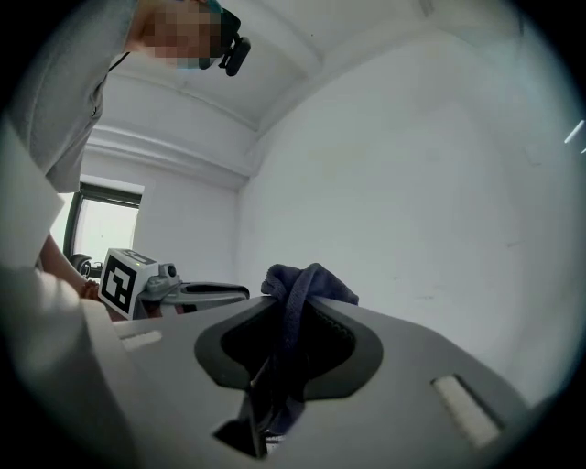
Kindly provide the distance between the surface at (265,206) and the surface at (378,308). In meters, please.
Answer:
1.101 m
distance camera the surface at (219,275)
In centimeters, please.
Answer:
143.9 cm
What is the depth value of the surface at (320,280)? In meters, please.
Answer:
0.115 m
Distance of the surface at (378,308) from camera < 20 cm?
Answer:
no
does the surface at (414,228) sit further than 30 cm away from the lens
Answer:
yes
